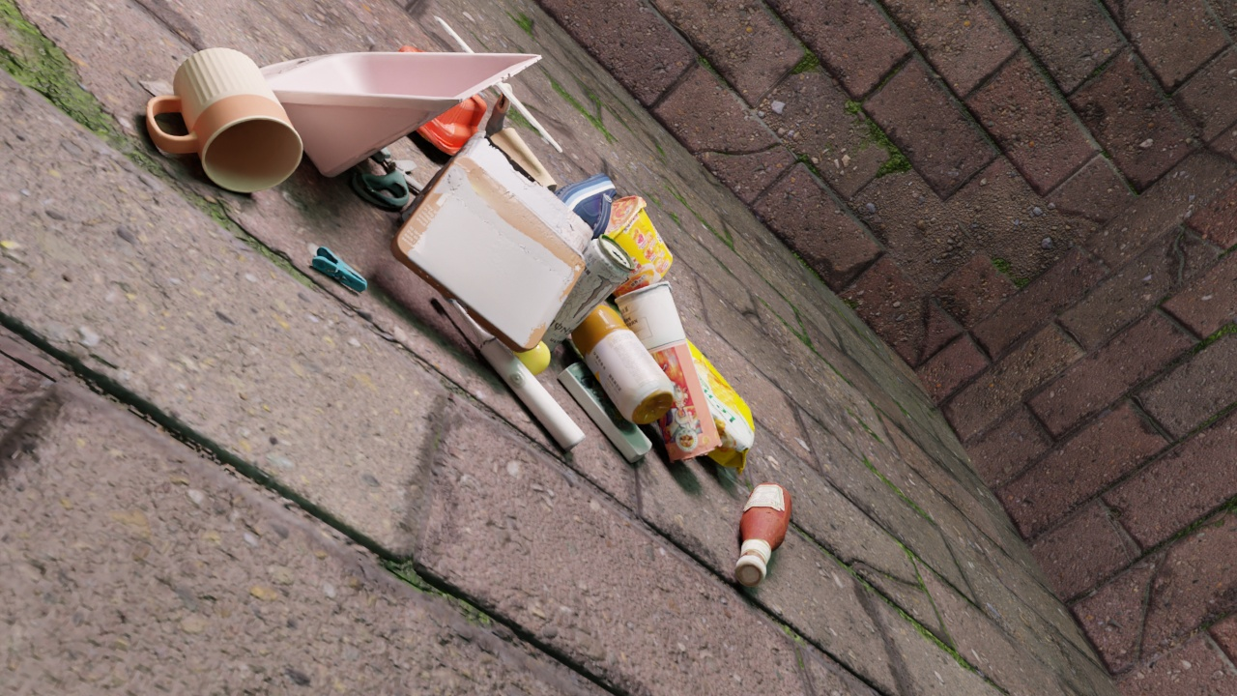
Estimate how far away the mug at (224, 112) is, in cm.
78.2
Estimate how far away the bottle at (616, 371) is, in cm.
105.2
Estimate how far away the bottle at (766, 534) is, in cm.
107.8
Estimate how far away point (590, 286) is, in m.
0.999
